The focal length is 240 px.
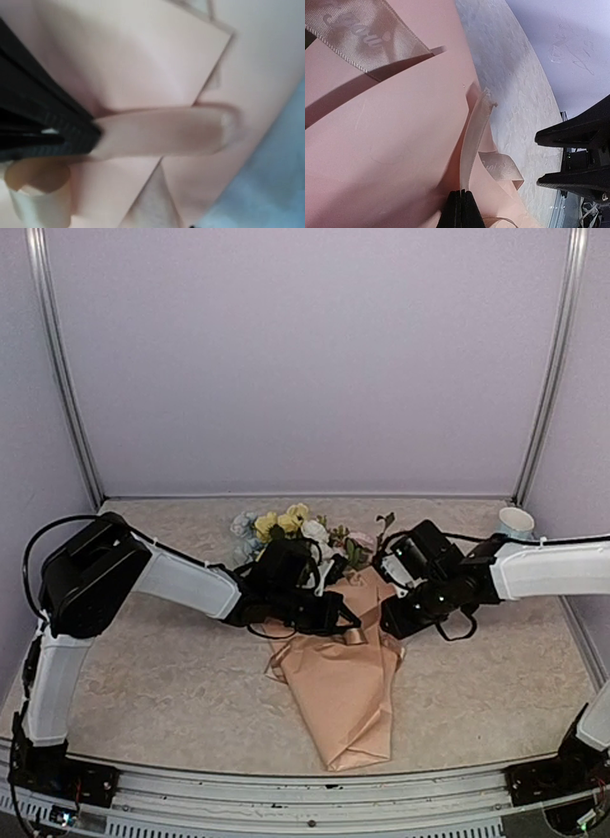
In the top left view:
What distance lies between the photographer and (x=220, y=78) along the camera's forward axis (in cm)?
12.2

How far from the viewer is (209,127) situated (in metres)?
0.124

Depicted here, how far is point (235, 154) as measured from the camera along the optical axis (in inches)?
5.14

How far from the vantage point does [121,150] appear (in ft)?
0.427

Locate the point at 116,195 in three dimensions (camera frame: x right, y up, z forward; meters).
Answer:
(-0.019, -0.047, 0.136)

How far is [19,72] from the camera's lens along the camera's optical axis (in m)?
0.097

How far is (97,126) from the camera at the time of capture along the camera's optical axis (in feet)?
0.410

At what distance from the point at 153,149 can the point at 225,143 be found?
0.039 metres

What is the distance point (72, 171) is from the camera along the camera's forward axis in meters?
0.139

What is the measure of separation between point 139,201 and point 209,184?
42 millimetres

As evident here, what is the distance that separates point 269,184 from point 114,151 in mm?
100

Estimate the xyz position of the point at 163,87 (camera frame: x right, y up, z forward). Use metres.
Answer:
(0.007, 0.014, 0.122)

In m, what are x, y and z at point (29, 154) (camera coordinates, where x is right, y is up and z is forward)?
(-0.060, -0.020, 0.112)

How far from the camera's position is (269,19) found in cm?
11.0

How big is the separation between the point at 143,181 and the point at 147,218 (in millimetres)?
24

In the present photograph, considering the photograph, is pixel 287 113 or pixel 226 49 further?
pixel 287 113

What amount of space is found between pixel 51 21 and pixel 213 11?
0.087 meters

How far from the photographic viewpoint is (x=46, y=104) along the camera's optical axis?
3.84 inches

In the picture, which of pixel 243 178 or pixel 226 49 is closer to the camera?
pixel 226 49

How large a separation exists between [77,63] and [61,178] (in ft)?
0.213
